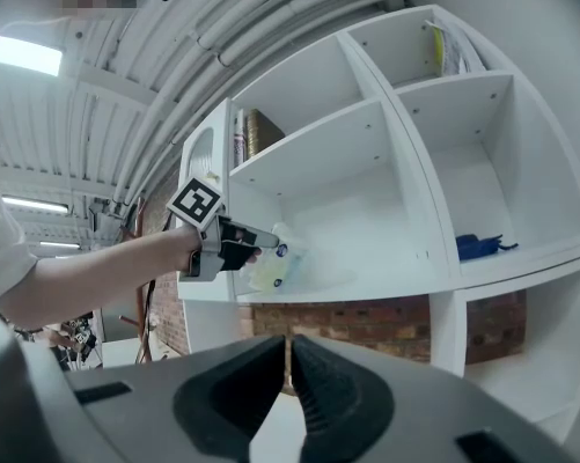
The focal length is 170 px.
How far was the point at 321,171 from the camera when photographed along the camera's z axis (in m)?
0.481

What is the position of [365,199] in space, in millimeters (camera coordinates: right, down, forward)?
(214, -93, 479)

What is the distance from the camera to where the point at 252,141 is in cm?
47.2

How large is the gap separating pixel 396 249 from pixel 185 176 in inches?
28.87

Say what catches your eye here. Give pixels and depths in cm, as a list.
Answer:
- pack (274, 263): 33.9 cm

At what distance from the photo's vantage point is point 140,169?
1.533 meters

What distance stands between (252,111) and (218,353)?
2.039 ft

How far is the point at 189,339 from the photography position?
479 millimetres

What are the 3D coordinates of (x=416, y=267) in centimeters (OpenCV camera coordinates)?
(31.8, 8.6, 37.9)

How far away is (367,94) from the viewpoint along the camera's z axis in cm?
38.7

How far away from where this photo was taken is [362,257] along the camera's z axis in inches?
18.07

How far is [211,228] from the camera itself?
244mm

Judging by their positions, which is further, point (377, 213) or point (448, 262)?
point (377, 213)

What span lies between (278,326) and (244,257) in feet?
1.584

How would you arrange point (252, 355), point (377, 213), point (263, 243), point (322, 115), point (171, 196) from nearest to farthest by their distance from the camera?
1. point (252, 355)
2. point (263, 243)
3. point (377, 213)
4. point (322, 115)
5. point (171, 196)

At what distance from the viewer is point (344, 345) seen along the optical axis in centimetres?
8.2

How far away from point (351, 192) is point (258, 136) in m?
0.316
